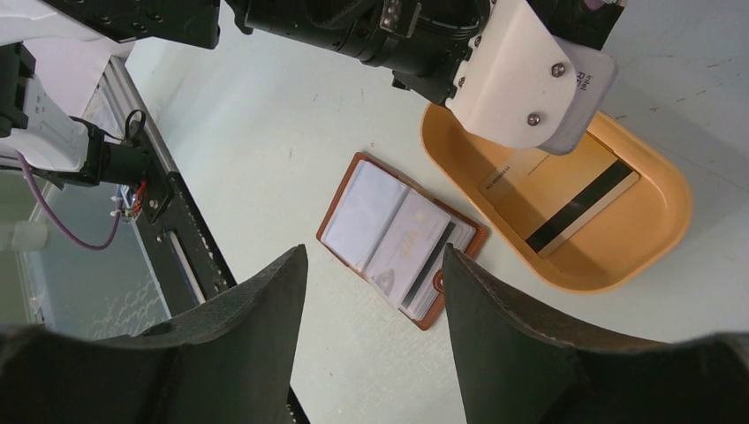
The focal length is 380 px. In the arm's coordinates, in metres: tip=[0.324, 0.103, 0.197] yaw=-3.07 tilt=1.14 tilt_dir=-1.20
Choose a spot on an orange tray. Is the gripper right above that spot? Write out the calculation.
Orange tray: pixel (635, 230)
Where the gripper would land: (498, 265)
Offset right in the picture ≈ 0.095 m
Offset up in the picture ≈ 0.022 m
Picture right, in the arm's axes = (cos(yaw), sin(yaw)) = (cos(-3.07), sin(-3.07)) = (-0.997, -0.072)
Picture up, in the arm's axes = (-sin(yaw), cos(yaw)) = (0.072, -0.997)
Move = offset right × picture right + offset up × picture up = 0.095 × (-0.997, -0.072) + 0.022 × (0.072, -0.997) = (-0.093, -0.029) m
Target = tip + move = (0.324, 0.103) + (-0.093, -0.029) = (0.231, 0.074) m
Distance to move = √((-0.093)² + (-0.029)²) = 0.097 m
Lined up (within 0.02 m)? 0.097 ≥ 0.02, so no
